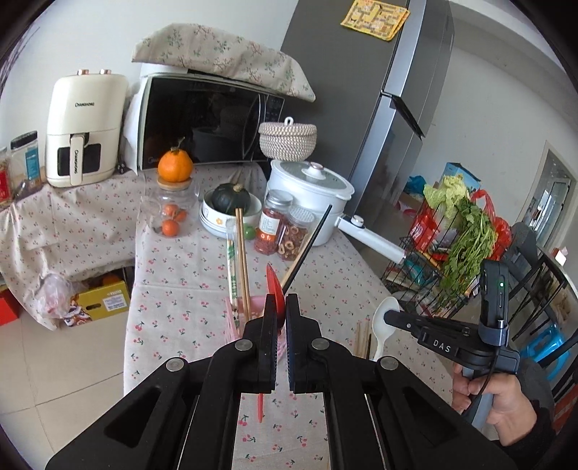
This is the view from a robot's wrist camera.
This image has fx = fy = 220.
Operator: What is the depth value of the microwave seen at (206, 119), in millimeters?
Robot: About 518 millimeters from the camera.
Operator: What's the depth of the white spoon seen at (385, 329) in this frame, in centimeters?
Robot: Around 25.7 centimeters.
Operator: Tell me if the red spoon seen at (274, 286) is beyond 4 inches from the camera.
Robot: Yes
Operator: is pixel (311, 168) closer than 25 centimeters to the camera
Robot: No
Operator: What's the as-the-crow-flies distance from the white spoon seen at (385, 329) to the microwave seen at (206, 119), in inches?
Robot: I get 24.8 inches.
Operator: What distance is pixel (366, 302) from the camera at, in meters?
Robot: I'd say 0.496 meters.
